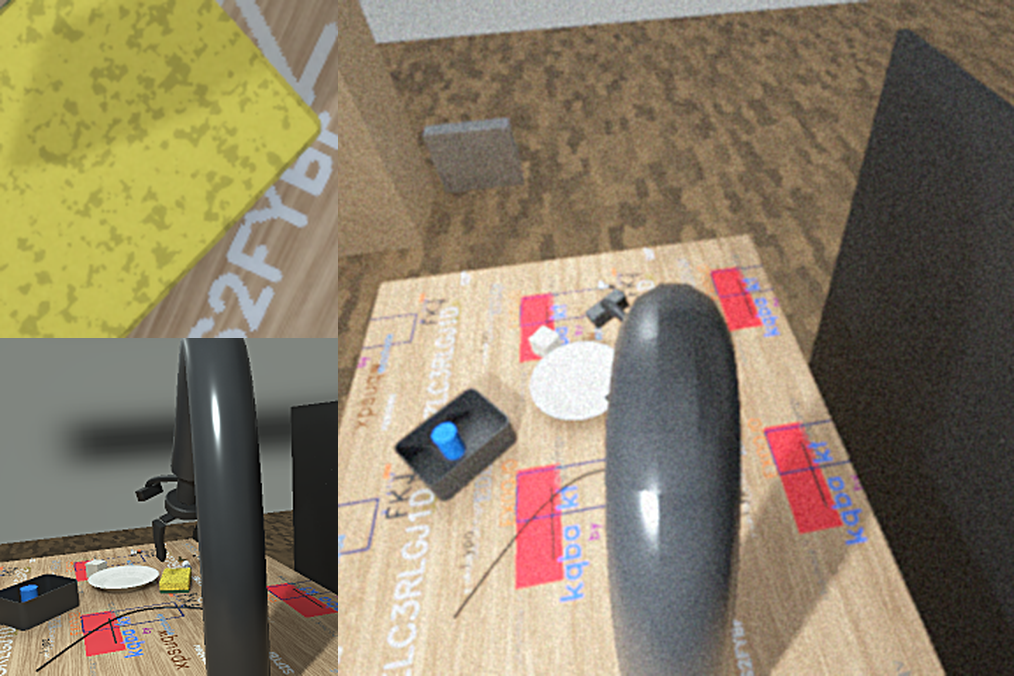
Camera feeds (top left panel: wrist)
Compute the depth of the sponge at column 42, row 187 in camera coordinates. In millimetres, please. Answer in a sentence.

The distance from the camera to the sponge at column 42, row 187 is 176 mm.

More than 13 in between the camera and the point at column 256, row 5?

no

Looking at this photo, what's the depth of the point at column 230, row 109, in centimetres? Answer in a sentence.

The depth of the point at column 230, row 109 is 18.4 cm.

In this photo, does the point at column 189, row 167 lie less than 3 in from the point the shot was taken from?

no

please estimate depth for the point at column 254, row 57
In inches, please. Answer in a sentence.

The estimated depth of the point at column 254, row 57 from the camera is 7.3 in.

